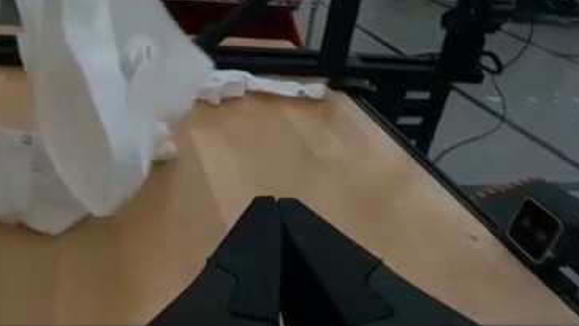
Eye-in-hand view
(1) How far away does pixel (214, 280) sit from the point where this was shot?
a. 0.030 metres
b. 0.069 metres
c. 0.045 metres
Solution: b
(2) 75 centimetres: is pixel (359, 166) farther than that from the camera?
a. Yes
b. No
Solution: b
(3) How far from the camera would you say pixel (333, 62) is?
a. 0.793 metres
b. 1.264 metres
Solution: a
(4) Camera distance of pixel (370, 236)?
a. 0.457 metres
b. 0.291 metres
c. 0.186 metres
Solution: a
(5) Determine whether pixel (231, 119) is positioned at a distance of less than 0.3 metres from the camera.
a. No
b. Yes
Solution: a
